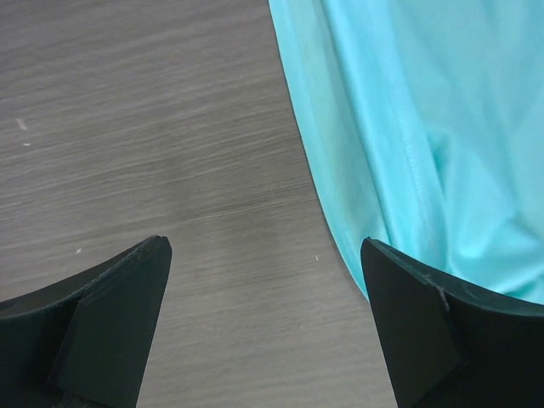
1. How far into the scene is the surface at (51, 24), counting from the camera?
11 inches
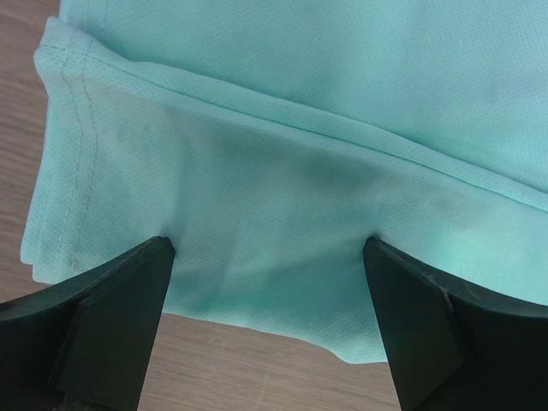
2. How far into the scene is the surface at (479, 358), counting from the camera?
3 inches
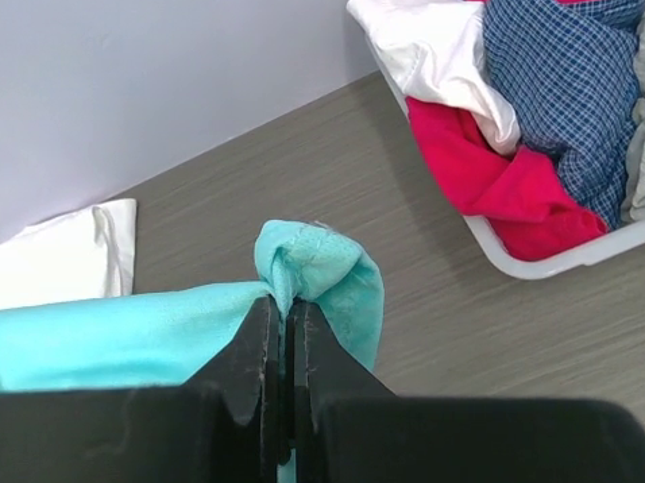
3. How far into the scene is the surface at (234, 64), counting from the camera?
24 inches
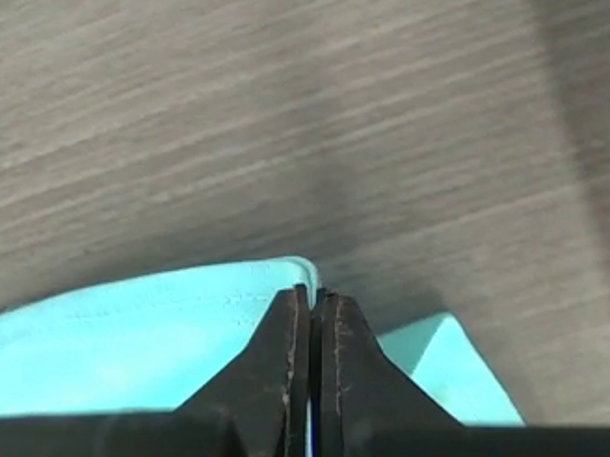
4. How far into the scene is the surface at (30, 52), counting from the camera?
9 inches
